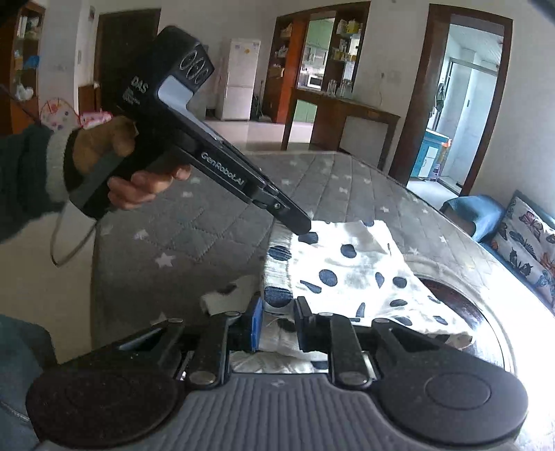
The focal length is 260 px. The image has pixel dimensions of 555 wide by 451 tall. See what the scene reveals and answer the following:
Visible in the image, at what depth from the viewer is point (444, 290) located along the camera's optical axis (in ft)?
1.02

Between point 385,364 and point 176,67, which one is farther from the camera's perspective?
point 176,67

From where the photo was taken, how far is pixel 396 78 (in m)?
1.90

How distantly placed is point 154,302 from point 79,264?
0.408 feet

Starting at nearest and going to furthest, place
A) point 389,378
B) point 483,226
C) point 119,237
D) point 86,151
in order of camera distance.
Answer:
point 389,378
point 86,151
point 119,237
point 483,226

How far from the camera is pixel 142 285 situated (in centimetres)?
24.7

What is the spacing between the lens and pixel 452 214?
3.462ft

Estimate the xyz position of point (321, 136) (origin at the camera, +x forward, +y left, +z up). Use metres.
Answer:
(2.771, -0.489, 1.220)

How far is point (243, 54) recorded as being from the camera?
9.750 feet

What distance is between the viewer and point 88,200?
6.91 inches

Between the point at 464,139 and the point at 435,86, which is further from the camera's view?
the point at 464,139

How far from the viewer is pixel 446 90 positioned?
270.3 centimetres

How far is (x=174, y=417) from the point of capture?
4.0 cm

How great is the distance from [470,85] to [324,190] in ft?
13.52

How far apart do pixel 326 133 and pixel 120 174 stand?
2785mm

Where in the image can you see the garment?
(350, 267)

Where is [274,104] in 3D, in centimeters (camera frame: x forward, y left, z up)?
(376.3, 6.5, 223.4)

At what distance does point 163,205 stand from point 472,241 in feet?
2.02
